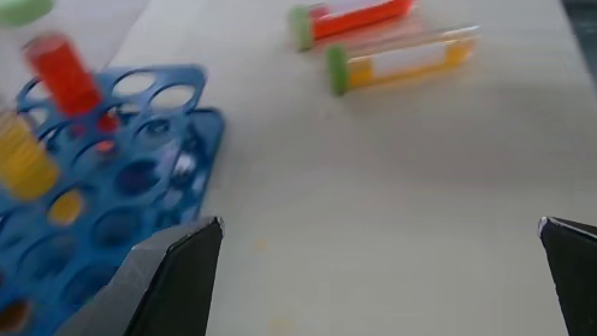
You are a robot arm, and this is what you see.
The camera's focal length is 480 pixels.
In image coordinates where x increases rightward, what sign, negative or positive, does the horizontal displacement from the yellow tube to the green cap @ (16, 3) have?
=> negative
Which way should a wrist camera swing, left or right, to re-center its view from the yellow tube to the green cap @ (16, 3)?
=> left
